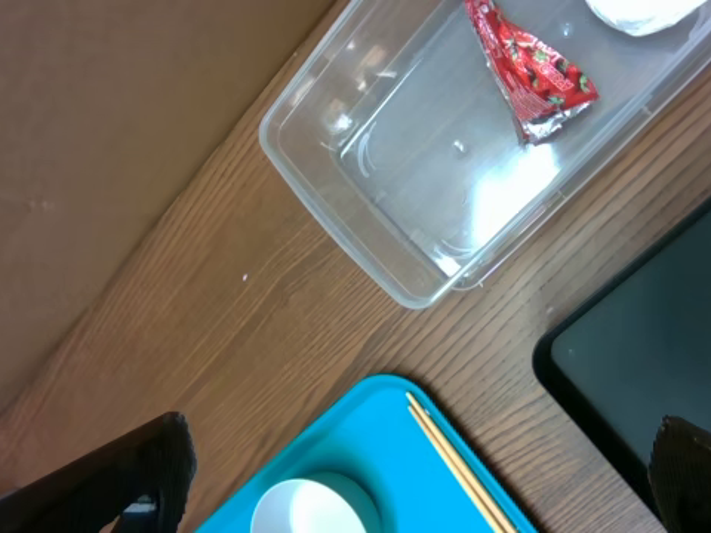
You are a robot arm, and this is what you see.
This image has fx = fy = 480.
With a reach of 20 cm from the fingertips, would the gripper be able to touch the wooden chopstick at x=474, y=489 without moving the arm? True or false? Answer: false
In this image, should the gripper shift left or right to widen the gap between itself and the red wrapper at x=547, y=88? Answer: left
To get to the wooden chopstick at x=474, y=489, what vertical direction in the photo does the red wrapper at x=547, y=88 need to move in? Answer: down
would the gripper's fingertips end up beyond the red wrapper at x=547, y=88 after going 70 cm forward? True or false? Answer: true
